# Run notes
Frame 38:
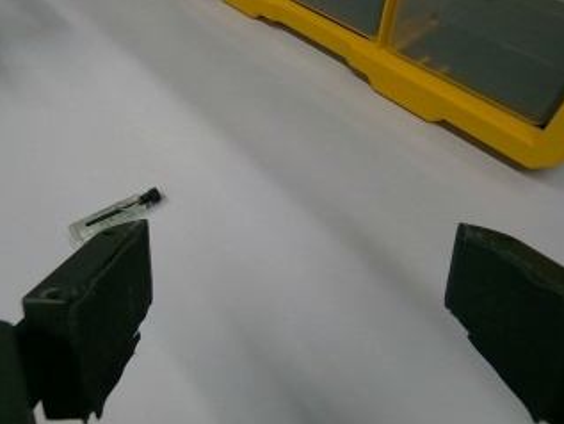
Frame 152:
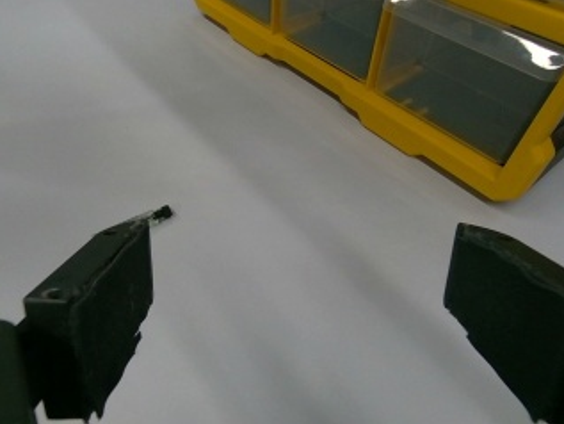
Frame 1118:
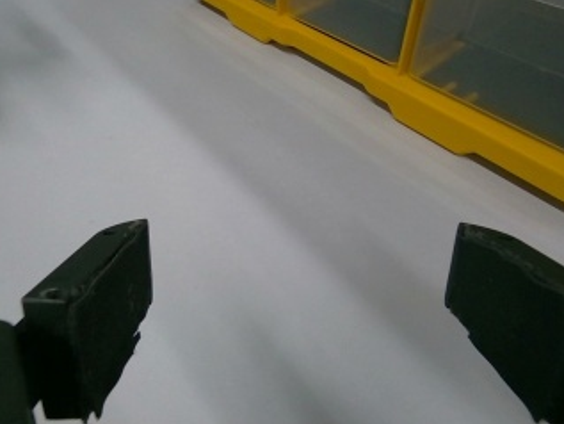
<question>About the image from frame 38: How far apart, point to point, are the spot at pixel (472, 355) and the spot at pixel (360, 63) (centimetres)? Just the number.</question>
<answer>20.7</answer>
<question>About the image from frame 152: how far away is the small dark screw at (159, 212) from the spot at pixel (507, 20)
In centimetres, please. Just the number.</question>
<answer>23.3</answer>
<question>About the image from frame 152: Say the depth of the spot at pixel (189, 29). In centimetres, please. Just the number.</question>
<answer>43.5</answer>
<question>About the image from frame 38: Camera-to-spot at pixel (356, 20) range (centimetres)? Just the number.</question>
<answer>28.8</answer>
